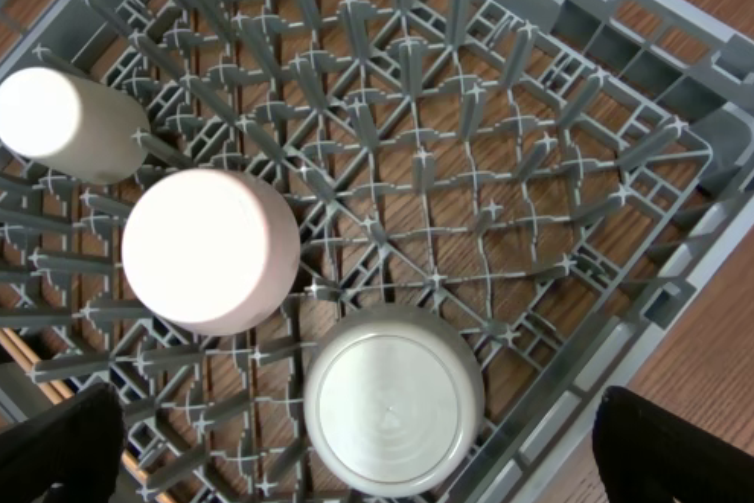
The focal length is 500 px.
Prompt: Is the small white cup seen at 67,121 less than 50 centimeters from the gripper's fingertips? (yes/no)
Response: Yes.

